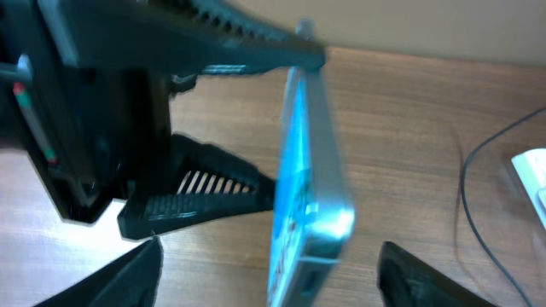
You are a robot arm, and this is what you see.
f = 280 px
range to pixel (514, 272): 35 cm
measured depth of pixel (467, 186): 40 cm
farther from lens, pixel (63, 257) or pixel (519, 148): pixel (519, 148)
